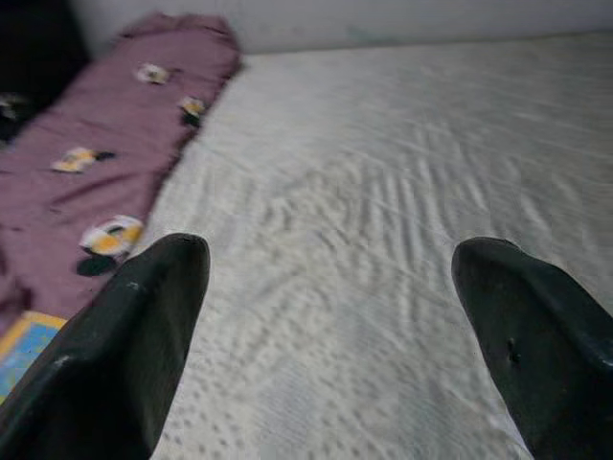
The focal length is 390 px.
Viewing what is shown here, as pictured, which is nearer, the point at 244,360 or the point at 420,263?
the point at 244,360

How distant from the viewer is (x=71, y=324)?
0.205 ft

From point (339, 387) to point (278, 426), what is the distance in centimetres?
7.5

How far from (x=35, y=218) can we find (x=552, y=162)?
0.928 metres

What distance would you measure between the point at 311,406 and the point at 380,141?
57.7cm

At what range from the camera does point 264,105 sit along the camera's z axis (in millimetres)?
1013

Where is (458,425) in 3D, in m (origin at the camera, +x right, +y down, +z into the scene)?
(0.145, 0.187, 0.378)

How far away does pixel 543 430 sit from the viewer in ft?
0.223

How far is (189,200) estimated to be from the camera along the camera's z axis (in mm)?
718

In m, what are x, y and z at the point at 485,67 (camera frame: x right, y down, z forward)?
(0.494, -0.464, 1.088)

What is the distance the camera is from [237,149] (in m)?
0.849

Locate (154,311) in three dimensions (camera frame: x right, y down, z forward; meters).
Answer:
(-0.027, 0.014, 0.069)

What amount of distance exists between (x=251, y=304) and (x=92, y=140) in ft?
2.148

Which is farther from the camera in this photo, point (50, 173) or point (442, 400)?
point (50, 173)

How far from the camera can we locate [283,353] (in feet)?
1.496

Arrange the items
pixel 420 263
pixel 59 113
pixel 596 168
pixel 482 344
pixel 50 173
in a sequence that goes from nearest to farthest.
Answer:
1. pixel 482 344
2. pixel 420 263
3. pixel 596 168
4. pixel 50 173
5. pixel 59 113

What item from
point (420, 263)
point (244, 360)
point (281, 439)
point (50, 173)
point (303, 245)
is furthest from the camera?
point (50, 173)

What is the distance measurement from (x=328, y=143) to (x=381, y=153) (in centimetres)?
12.2

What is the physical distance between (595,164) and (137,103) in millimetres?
1048

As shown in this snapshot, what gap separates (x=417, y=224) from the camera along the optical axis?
60.7cm

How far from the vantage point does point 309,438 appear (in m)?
0.381

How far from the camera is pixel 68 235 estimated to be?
2.072 ft

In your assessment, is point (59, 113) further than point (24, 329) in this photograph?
Yes
